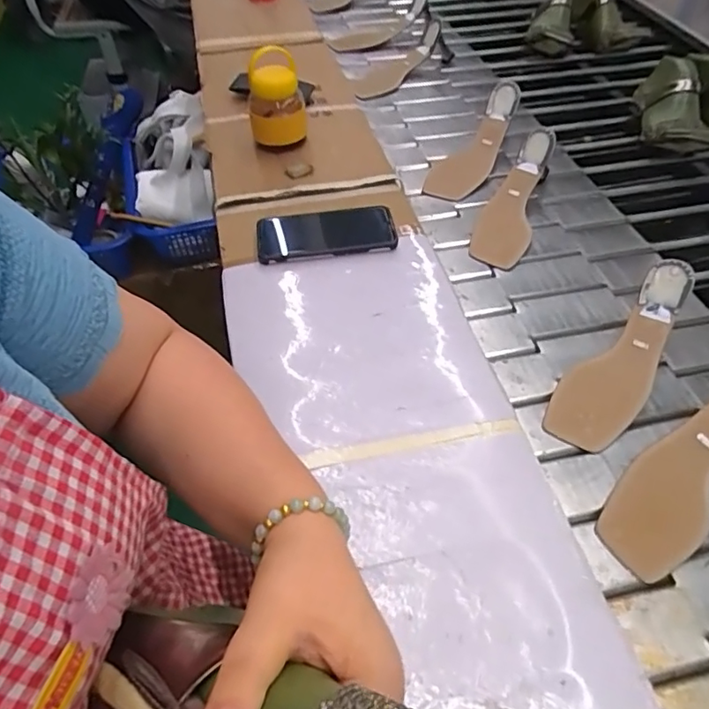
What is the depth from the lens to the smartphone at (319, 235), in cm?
66.0
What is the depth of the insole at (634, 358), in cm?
56.2
